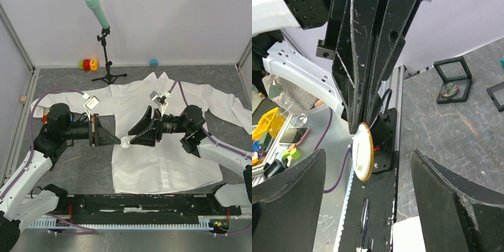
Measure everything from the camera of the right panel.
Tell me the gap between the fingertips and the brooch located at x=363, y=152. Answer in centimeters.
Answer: approx 1.5 centimeters
